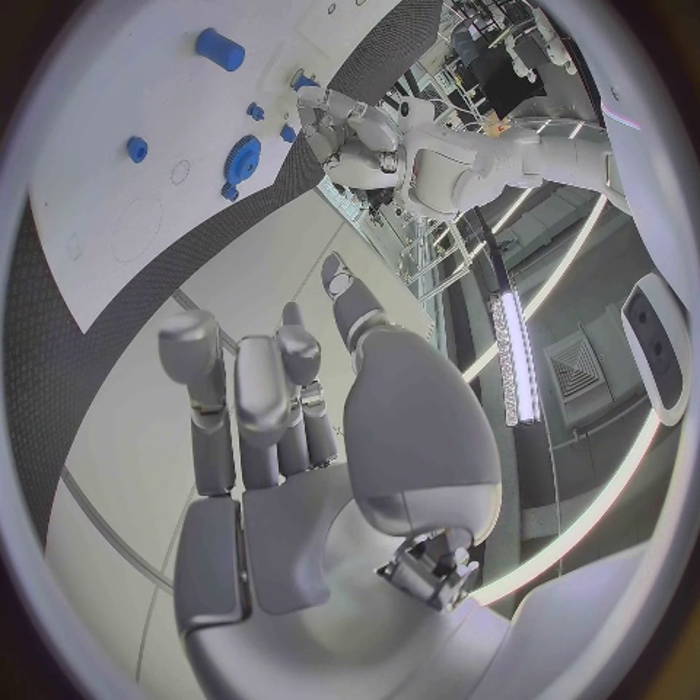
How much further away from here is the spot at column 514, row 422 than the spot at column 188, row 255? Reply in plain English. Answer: The depth gap between the spot at column 188, row 255 and the farther spot at column 514, row 422 is 0.196 meters.
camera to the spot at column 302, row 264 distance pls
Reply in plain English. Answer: Relative to the camera, the spot at column 302, row 264 sits at a depth of 1.317 meters.
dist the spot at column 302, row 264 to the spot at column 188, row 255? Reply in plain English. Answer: The direct distance between the spot at column 302, row 264 and the spot at column 188, row 255 works out to 1.116 meters.
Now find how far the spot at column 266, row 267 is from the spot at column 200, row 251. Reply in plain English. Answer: The distance from the spot at column 200, row 251 to the spot at column 266, row 267 is 0.993 meters.
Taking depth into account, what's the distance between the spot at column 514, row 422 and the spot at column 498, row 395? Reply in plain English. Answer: The direct distance between the spot at column 514, row 422 and the spot at column 498, row 395 works out to 1.877 meters.
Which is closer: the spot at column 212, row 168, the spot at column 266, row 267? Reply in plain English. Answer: Checking the spot at column 212, row 168 against the spot at column 266, row 267, the one with less depth is the spot at column 212, row 168.
